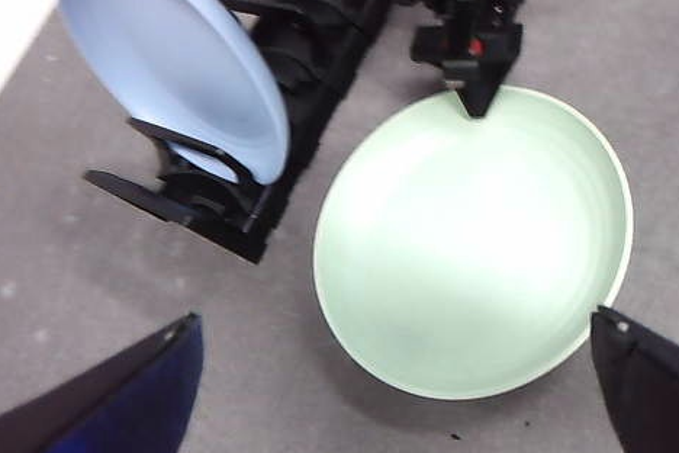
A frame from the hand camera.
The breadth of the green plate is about 20.0 centimeters.
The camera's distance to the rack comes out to 49.9 centimeters.
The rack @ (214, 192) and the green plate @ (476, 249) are 21.0 centimeters apart.
